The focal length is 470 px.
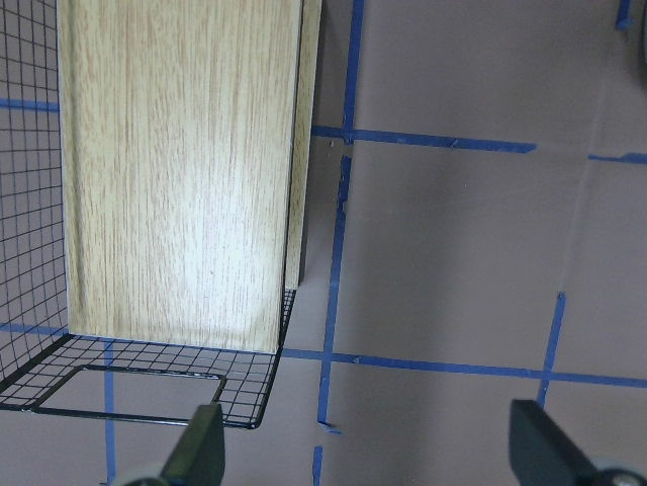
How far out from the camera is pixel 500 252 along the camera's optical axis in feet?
1.58

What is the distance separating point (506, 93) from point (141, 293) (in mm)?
373

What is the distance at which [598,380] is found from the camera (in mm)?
513

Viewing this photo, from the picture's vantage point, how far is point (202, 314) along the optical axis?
0.36m

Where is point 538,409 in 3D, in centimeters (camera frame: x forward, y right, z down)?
(13.6, 6.2, 4.9)

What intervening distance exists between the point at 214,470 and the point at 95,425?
48.6 centimetres

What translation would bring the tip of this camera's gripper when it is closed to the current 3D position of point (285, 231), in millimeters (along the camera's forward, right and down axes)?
(210, -45, -67)

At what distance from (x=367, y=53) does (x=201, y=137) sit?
0.21m

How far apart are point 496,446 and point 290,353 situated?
259mm

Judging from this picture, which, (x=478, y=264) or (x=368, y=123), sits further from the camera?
(x=478, y=264)

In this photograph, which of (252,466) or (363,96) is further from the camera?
(252,466)

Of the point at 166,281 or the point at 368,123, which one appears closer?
the point at 166,281

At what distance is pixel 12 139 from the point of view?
1.531 ft

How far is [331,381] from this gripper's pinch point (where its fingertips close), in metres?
0.37

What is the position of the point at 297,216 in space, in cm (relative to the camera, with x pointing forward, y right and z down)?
(45.7, -3.0, -2.5)

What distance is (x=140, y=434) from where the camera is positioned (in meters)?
0.54

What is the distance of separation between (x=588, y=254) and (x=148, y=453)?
0.54 meters

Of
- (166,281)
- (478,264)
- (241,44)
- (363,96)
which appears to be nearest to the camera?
(241,44)

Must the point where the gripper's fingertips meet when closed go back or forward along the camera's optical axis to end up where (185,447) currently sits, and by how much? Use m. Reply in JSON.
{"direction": "back", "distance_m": 0.040}

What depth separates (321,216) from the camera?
47.6 centimetres

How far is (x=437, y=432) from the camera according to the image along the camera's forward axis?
530 mm

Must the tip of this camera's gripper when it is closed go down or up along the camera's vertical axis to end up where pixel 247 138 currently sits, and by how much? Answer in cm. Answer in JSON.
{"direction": "up", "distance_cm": 13.2}

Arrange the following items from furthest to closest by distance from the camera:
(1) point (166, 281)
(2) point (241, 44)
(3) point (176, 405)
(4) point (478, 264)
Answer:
(3) point (176, 405)
(4) point (478, 264)
(1) point (166, 281)
(2) point (241, 44)

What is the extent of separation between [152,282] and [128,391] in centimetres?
24.7

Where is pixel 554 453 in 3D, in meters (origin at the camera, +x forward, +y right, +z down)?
(0.115, 0.056, 0.052)

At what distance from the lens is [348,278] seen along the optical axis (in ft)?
1.61

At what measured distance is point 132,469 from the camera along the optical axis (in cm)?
53.0
